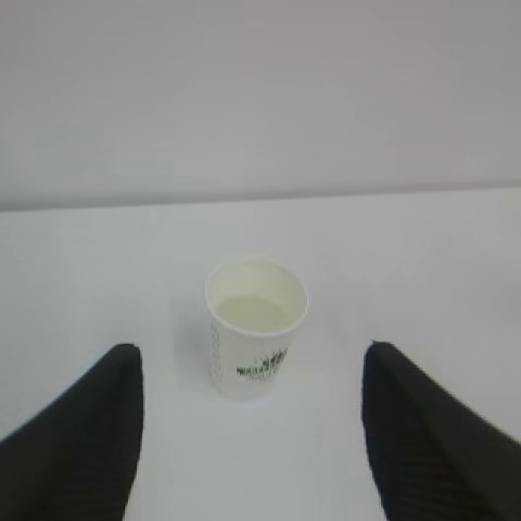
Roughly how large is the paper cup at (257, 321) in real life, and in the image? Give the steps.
True size ≈ 12.0 cm
Edges: (254, 257), (262, 392)
Size in pixels = √((262 − 254)² + (392 − 257)²) = 135 px
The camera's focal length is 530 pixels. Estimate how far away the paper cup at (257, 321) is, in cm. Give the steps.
Depth = focal length × true size ÷ size in pixels = 530 × 12.0 ÷ 135 = 47.1 cm
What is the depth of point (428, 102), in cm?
66.8
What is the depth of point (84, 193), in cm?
67.4
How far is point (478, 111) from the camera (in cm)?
68.9
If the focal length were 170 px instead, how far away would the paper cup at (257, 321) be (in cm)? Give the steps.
Depth = focal length × true size ÷ size in pixels = 170 × 12.0 ÷ 135 = 15.1 cm
